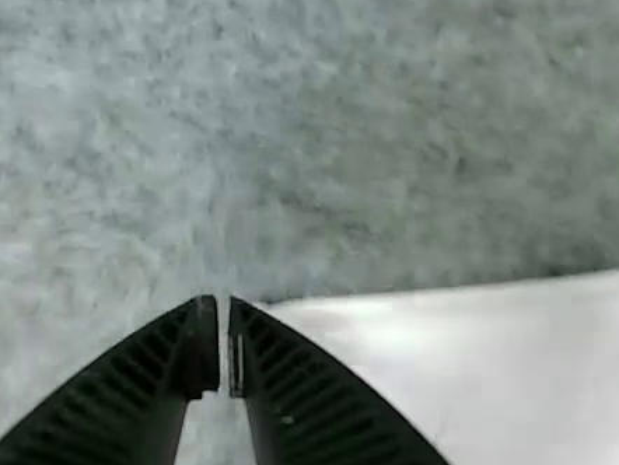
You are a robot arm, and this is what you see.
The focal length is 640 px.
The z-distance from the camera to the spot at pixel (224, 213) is 5.4 inches.
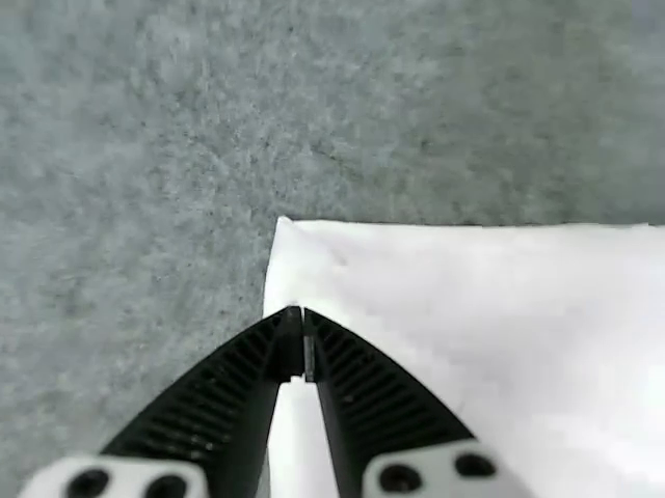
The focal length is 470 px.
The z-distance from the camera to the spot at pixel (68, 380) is 6.4 inches.
